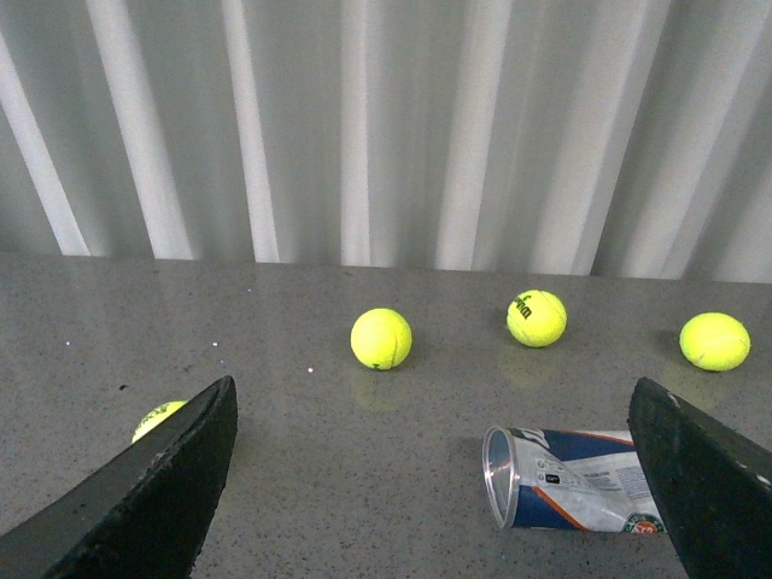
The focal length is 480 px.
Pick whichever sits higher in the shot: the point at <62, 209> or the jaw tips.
the point at <62, 209>
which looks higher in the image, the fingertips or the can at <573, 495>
the fingertips
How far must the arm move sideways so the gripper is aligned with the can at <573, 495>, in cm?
right 12.0
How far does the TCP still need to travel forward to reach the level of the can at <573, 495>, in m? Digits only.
0.139
